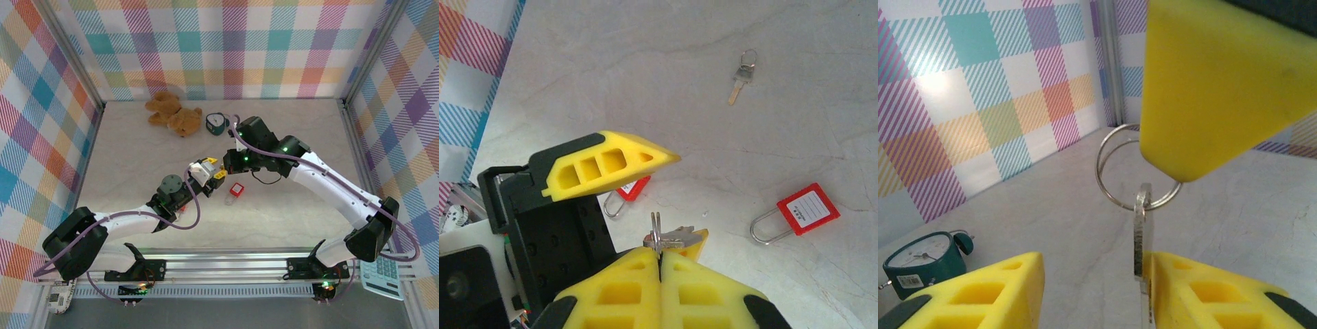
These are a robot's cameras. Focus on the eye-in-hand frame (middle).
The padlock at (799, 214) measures 1.5 inches across.
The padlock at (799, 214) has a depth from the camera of 10.7 inches.
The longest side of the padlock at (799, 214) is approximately 3.5 inches.
